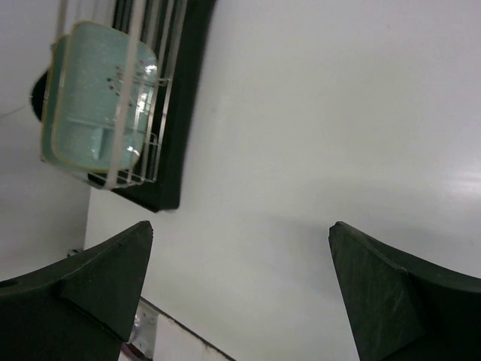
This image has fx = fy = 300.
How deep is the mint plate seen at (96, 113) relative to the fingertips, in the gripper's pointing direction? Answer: The remaining forward travel before the fingers are even with the mint plate seen at (96, 113) is 30.6 cm.
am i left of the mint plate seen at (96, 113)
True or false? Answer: false
